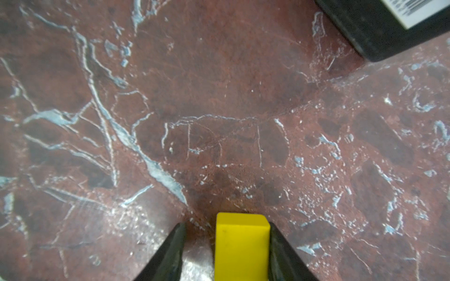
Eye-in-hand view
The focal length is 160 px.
Operator: does the joined yellow bar fall within 3 centimeters of gripper tips
Reply YES or NO.
Robot: YES
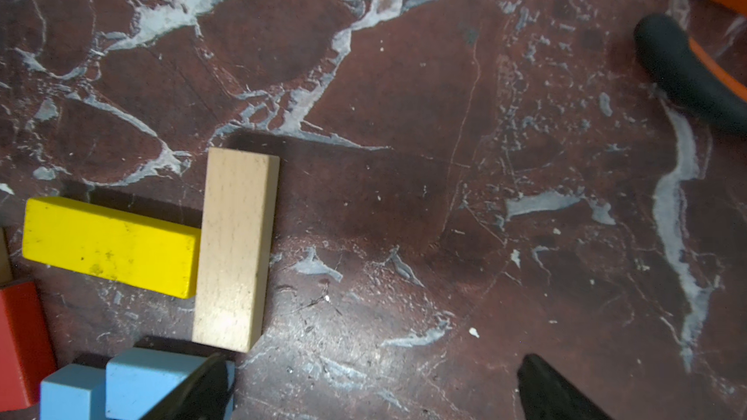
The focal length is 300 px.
Operator: does the small painted red block located at column 28, row 356 fall within 50 centimeters of gripper tips
Reply YES or NO.
Robot: YES
